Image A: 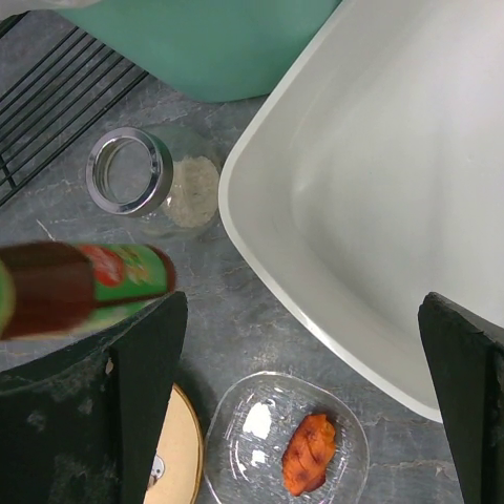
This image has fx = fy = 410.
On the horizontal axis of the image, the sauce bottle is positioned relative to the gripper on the left.
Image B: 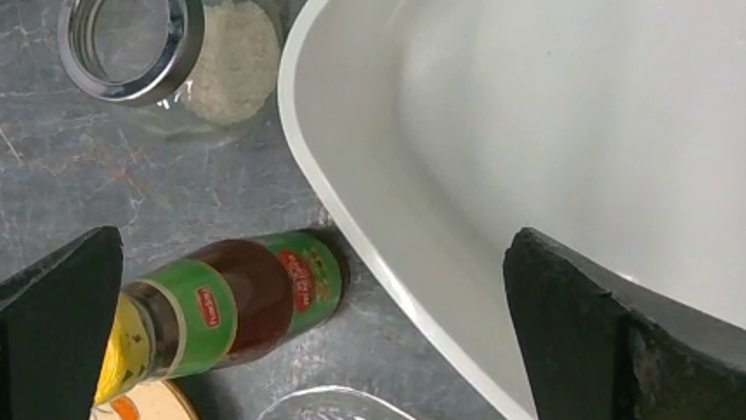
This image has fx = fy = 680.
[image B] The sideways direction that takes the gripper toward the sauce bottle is left.
